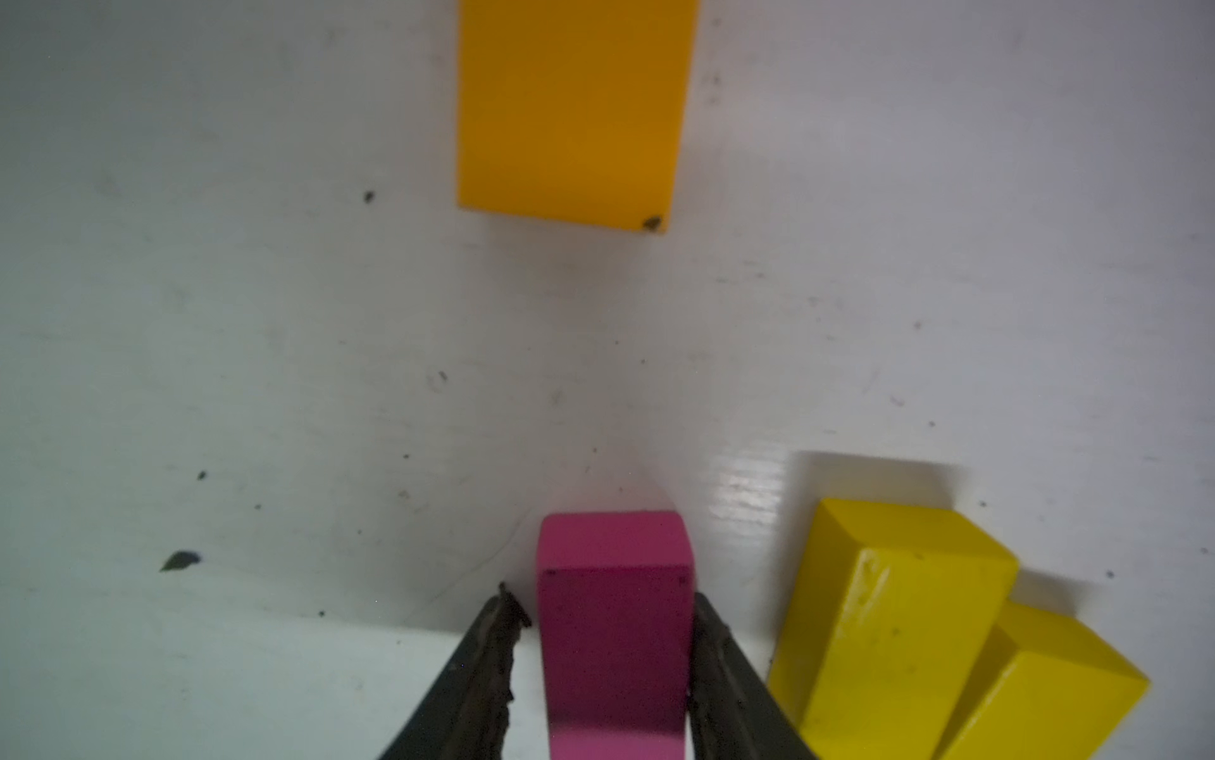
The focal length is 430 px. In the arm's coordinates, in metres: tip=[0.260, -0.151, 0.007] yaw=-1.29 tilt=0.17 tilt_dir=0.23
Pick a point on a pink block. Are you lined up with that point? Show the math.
Pink block: at (615, 631)
Going straight down, the gripper lands at: (601, 615)
Error right in the image ≈ 0.003 m
Error up in the image ≈ 0.012 m (measured parallel to the ground, though from here the point appears below the landing spot)
Image right, in the arm's axes = (cos(yaw), sin(yaw)) = (cos(-1.29), sin(-1.29)) = (0.277, -0.961)
Image up, in the arm's axes = (-sin(yaw), cos(yaw)) = (0.961, 0.277)
Move = error right × image right + error up × image up = 0.003 × (0.277, -0.961) + 0.012 × (0.961, 0.277) = (0.012, 0.000) m
New position = tip + move = (0.260, -0.151) + (0.012, 0.000) = (0.272, -0.151) m
Length of the move = √(0.012² + 0.000²) = 0.012 m
Lined up (within 0.02 m)? 0.012 < 0.02, so yes
